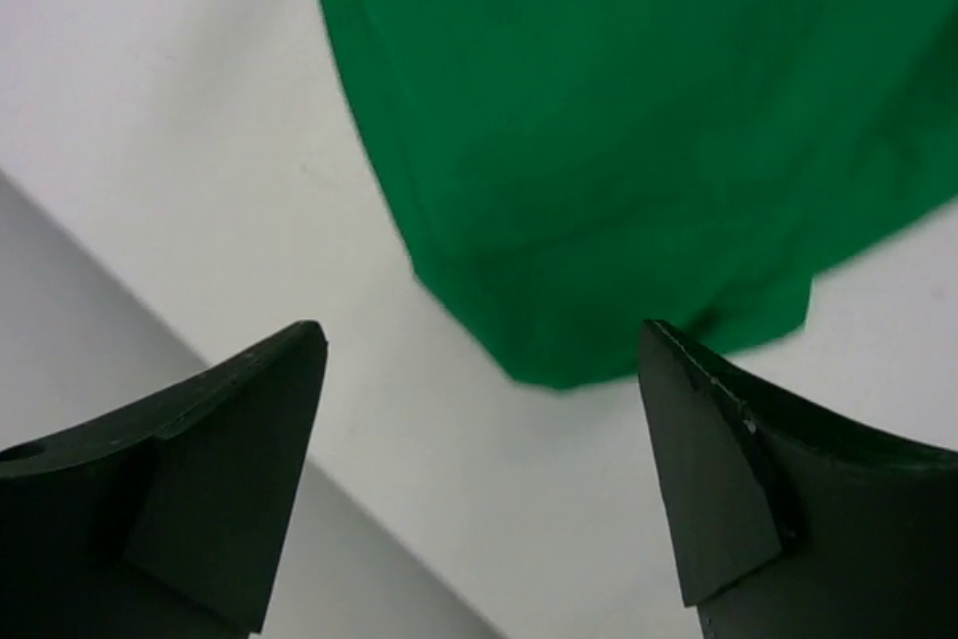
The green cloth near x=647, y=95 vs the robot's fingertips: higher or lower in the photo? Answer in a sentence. The green cloth near x=647, y=95 is higher in the photo.
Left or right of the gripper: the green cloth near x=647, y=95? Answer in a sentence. Relative to the end effector, the green cloth near x=647, y=95 falls on the right.
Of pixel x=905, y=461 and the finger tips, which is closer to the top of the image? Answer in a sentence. The finger tips are nearer the top of the image than pixel x=905, y=461.
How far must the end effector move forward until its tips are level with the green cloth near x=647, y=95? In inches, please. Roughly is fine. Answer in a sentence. The forward offset of the green cloth near x=647, y=95 from the gripper's fingertips along the approach axis is 5 inches.
